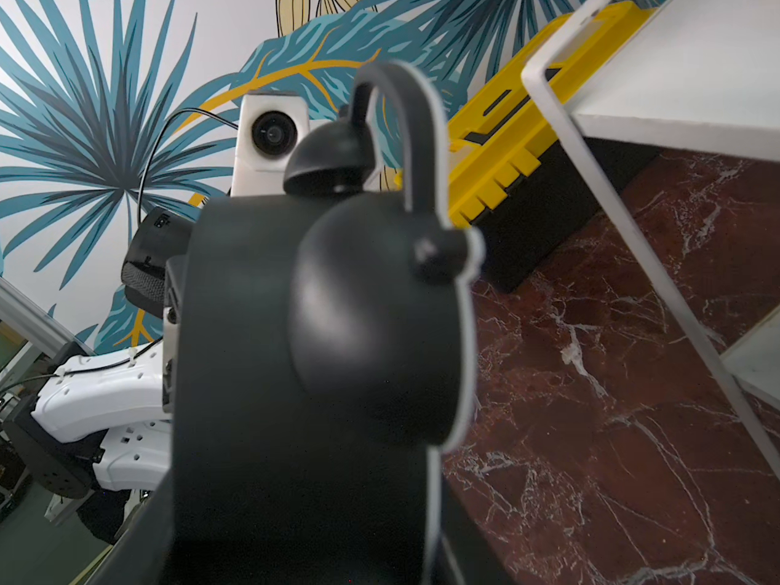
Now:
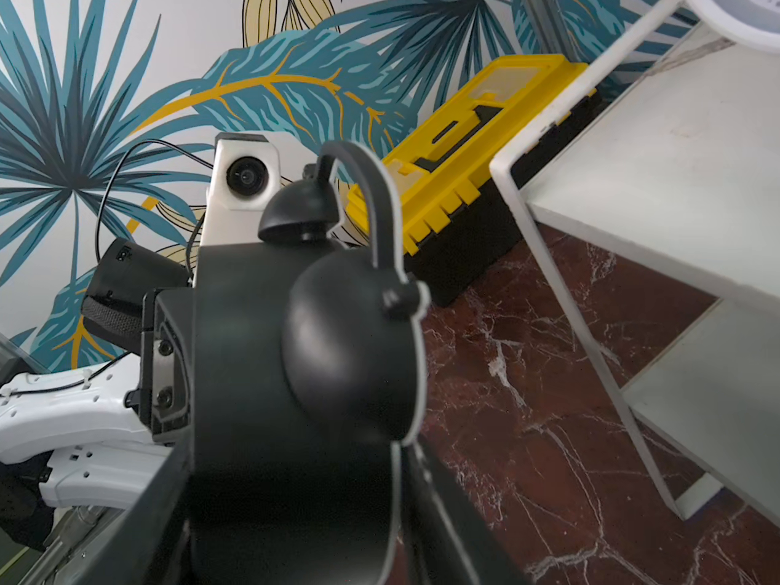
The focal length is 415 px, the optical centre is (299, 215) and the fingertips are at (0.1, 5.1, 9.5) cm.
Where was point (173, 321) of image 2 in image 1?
[175, 284]
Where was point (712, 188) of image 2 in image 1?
out of view
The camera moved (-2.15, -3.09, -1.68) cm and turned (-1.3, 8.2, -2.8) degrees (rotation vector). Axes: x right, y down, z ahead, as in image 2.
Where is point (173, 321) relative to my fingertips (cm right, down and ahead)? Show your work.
In image 1: (175, 284)
Lens distortion: small
Corrected for the turn = (175, 284) rotated by (1.3, -8.2, 2.8) degrees = (104, 270)
Disparity in x = 104 - 173 = -69 px
Pixels from centre = 104 - 299 = -195 px
Depth = (focal length · move right - pixels from centre · move ahead) / disparity = (415 · (-2.15) - (-195) · (-1.68)) / (-69) = (-892.25 - 327.6) / (-69) = -1219.85 / (-69) = 17.7 cm
Right of the camera ≈ -5.4 cm
Down from the camera ≈ 4.2 cm
From the fingertips = (right, down, depth) - fingertips = (-5.4, 4.2, 17.7) - (0.1, 5.1, 9.5) = (-5.5, -0.9, 8.2) cm
Between the fingers? no
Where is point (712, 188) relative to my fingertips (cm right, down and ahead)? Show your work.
In image 1: out of view, so can't triangulate
Estimated depth ≈ 14.4 cm
Right of the camera = (x - centre x) · depth / focal length = (712 - 299) · 14.4 / 415 = 14.3 cm
Down from the camera = (y - centre y) · depth / focal length = (188 - 215) · 14.4 / 415 = -0.9 cm
From the fingertips = (right, down, depth) - fingertips = (14.3, -0.9, 14.4) - (0.1, 5.1, 9.5) = (14.2, -6.0, 4.9) cm
Between the fingers? no
